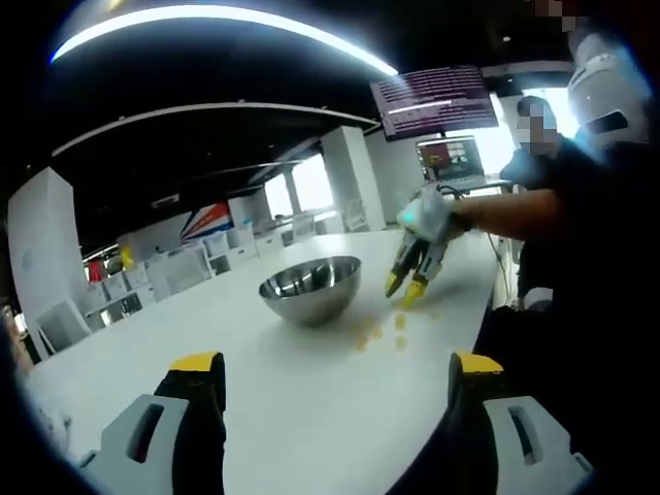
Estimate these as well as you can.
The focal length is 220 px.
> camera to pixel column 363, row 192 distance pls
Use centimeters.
Roughly 452.2 centimeters from the viewpoint.
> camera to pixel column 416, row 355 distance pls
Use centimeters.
Roughly 24.8 centimeters from the viewpoint.
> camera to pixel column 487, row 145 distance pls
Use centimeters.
Roughly 304.8 centimeters from the viewpoint.
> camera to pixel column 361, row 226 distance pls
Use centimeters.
Roughly 391.9 centimeters from the viewpoint.
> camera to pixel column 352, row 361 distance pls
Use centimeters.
Roughly 27.2 centimeters from the viewpoint.
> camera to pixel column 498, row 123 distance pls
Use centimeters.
Roughly 69.6 centimeters from the viewpoint.
